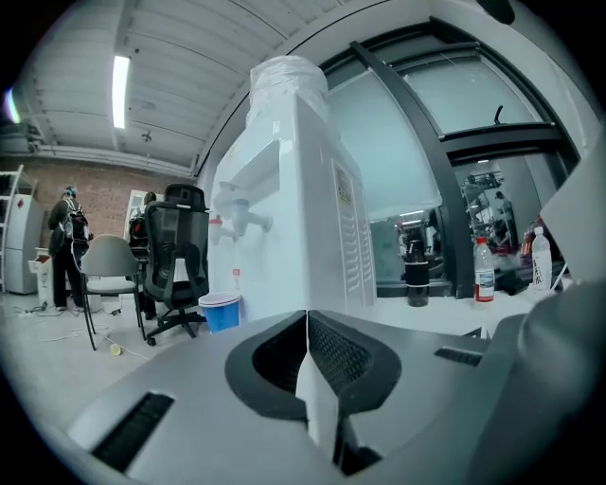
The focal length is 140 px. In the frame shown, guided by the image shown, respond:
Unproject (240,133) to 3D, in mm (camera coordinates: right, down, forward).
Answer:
(-1020, -1734, 1832)

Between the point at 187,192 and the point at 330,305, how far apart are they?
1107 mm

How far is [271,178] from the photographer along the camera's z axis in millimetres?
206

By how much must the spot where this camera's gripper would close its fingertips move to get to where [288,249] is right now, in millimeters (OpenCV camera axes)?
(-23, -46, 21)

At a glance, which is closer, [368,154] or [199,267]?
[368,154]

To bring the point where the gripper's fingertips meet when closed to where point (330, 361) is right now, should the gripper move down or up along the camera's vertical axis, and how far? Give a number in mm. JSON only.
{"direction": "down", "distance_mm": 25}

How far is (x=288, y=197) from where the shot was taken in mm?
136

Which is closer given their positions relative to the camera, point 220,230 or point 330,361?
point 330,361

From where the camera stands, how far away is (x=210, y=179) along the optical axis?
6.776 feet

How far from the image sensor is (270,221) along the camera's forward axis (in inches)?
7.73

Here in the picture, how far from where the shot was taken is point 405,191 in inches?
23.75

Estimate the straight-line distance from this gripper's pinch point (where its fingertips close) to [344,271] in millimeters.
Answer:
87

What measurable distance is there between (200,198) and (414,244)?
1282mm

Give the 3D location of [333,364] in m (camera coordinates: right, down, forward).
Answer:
(0.019, 0.079, 0.074)

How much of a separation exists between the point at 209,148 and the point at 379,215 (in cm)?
296.7

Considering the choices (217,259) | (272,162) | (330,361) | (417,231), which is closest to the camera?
(330,361)

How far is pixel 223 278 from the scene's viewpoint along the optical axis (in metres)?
0.272

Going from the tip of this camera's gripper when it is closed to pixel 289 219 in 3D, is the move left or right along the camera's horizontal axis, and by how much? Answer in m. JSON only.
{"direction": "left", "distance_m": 0.022}

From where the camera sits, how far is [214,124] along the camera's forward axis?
5.821 feet

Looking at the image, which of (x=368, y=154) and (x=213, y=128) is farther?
(x=213, y=128)

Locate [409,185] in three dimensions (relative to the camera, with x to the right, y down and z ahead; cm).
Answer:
(52.3, -28.3, 58.9)

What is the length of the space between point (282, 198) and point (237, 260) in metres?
0.178

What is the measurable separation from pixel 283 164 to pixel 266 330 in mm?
153

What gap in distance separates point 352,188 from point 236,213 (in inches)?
8.50

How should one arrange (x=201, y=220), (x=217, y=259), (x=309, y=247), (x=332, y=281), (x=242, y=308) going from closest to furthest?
(x=309, y=247), (x=332, y=281), (x=242, y=308), (x=217, y=259), (x=201, y=220)

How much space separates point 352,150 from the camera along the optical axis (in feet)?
2.598

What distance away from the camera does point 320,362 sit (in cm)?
8.6
